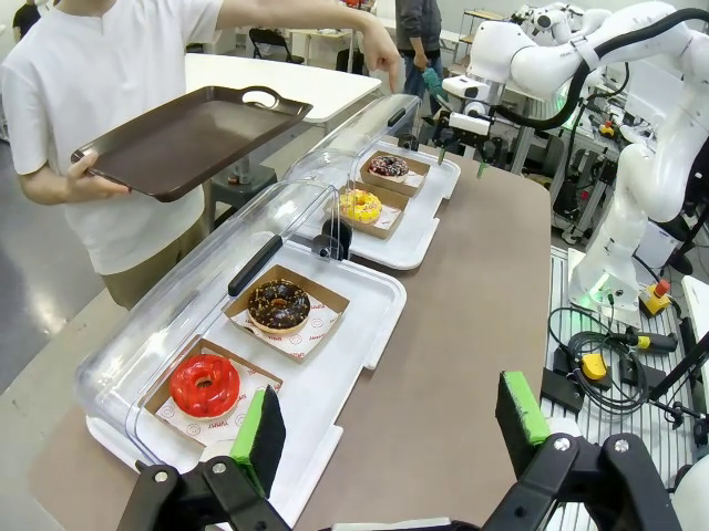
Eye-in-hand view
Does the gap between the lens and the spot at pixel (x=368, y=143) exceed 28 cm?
Yes

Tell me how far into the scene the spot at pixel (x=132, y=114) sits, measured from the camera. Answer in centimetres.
57.9 cm

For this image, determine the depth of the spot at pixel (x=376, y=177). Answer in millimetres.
878 mm

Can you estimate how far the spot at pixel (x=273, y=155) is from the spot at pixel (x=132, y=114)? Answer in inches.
79.5 in

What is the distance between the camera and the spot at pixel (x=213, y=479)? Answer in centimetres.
8.6 cm

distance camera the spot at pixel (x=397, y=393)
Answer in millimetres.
533 mm

